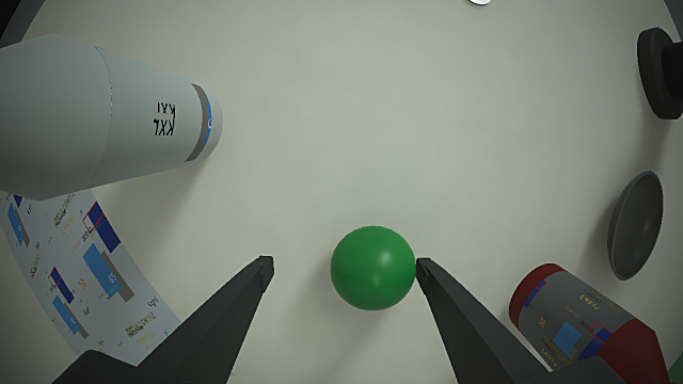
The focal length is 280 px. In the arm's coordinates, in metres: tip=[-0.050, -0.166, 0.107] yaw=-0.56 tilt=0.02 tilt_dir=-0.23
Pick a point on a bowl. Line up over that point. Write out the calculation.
Bowl: at (635, 225)
Going straight down, the gripper lands at: (344, 260)
Gap right in the picture ≈ 0.263 m
Gap up in the picture ≈ 0.008 m
Picture right, in the arm's axes = (cos(yaw), sin(yaw)) = (cos(-0.56), sin(-0.56)) = (0.847, -0.531)
Picture up, in the arm's axes = (-sin(yaw), cos(yaw)) = (0.531, 0.847)
Move = gap right × picture right + gap up × picture up = 0.263 × (0.847, -0.531) + 0.008 × (0.531, 0.847) = (0.227, -0.133) m
Goal = tip + move = (-0.050, -0.166) + (0.227, -0.133) = (0.177, -0.299) m
Length of the move = √(0.227² + (-0.133)²) = 0.263 m
Lined up before the move (within 0.02 m)? 0.263 ≥ 0.02, so no
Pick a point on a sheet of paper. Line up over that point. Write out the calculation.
Sheet of paper: at (85, 276)
Going straight down, the gripper lands at: (344, 260)
Gap right in the picture ≈ -0.217 m
Gap up in the picture ≈ -0.037 m
Picture right, in the arm's axes = (cos(yaw), sin(yaw)) = (cos(-0.56), sin(-0.56)) = (0.847, -0.531)
Picture up, in the arm's axes = (-sin(yaw), cos(yaw)) = (0.531, 0.847)
Move = gap right × picture right + gap up × picture up = -0.217 × (0.847, -0.531) + (-0.037) × (0.531, 0.847) = (-0.203, 0.084) m
Goal = tip + move = (-0.050, -0.166) + (-0.203, 0.084) = (-0.253, -0.082) m
Length of the move = √((-0.203)² + 0.084²) = 0.220 m
Lined up before the move (within 0.02 m)? 0.220 ≥ 0.02, so no
